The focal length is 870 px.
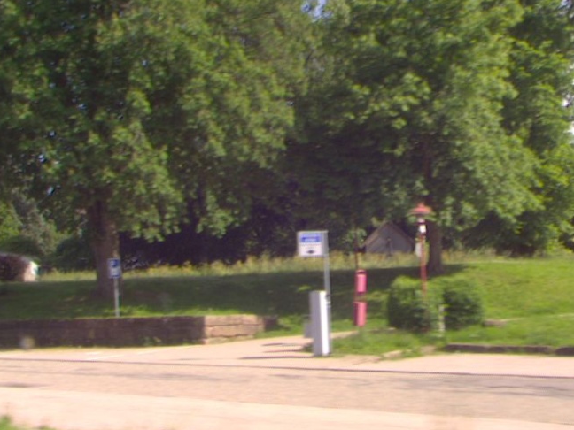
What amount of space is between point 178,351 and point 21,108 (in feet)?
30.9

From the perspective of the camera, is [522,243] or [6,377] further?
[522,243]

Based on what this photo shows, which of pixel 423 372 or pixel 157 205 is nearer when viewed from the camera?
pixel 423 372

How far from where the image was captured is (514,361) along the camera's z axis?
68.9 feet

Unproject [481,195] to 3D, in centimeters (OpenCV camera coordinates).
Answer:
(699, -62, 3131)

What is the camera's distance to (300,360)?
2064cm

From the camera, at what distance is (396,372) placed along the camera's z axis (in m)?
18.3

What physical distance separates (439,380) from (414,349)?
5.81 meters

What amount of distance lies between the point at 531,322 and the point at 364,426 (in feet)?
54.8

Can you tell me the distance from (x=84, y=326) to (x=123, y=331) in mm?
1553

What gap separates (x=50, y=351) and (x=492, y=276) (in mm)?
17294

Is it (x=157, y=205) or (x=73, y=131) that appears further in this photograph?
(x=157, y=205)

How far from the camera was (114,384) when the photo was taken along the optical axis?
15942mm

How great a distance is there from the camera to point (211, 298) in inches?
1283

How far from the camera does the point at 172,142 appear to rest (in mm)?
28128

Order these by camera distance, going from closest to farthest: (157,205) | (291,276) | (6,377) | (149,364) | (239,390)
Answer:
(239,390), (6,377), (149,364), (157,205), (291,276)

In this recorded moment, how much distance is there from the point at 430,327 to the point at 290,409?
43.4 feet

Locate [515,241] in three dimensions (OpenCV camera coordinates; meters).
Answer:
(12.91, 1.44, 48.89)

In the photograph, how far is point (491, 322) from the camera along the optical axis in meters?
25.4

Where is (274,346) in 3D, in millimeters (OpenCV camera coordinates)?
(-360, 3656, 24931)

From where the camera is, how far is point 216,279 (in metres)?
36.9

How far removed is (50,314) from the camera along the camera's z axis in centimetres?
3047

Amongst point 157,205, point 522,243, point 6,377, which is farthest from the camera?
point 522,243
